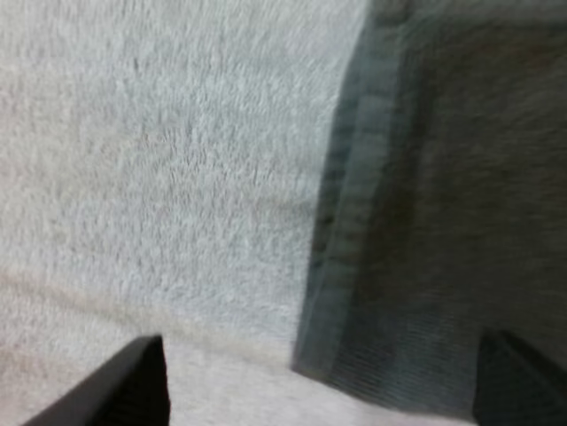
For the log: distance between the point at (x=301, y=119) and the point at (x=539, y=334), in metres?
0.130 metres
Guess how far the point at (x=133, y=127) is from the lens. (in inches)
10.6 inches
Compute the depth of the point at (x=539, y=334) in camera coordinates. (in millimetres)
214 millimetres
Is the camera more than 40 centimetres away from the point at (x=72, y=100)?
no
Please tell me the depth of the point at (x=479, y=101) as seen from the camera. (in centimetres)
20.8 centimetres
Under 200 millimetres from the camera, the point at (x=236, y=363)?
no
